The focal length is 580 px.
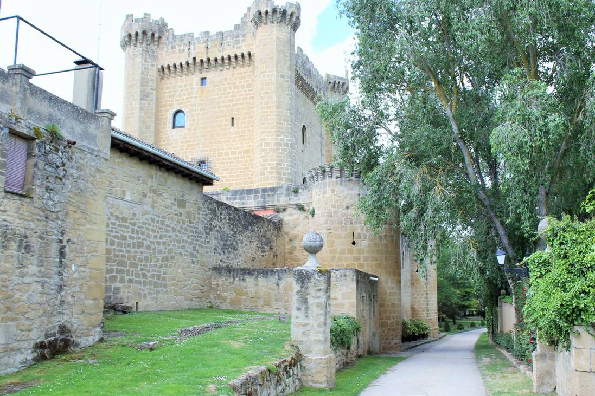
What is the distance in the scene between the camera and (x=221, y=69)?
34869 mm

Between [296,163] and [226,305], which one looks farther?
[296,163]

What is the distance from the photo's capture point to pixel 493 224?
18.0 meters

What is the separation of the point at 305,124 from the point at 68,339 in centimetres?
2720

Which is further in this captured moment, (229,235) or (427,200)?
(229,235)

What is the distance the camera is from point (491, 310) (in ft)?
81.9

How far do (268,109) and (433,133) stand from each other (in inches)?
649

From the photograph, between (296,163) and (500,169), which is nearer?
(500,169)

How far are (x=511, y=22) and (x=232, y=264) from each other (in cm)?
1199

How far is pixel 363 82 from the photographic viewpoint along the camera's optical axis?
18552 millimetres

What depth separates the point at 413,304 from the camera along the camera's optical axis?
36.2 m

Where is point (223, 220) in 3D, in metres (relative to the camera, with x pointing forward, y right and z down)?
(20.31, -2.58, 0.77)

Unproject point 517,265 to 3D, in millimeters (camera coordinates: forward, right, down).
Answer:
(14612, 5588, 1725)

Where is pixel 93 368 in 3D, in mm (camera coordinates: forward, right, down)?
(8837, -3063, 2554)

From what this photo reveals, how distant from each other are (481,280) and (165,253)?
9.30 metres

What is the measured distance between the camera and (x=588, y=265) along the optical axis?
906 cm

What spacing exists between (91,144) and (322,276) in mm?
4966

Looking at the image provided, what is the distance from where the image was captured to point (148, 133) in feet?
117

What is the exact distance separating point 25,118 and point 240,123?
82.1 ft

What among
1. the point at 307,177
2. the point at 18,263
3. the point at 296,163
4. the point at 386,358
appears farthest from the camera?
the point at 296,163

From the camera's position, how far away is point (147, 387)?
759 cm

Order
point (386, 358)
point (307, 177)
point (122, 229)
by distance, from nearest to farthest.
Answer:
1. point (122, 229)
2. point (386, 358)
3. point (307, 177)

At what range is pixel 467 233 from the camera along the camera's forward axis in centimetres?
1793
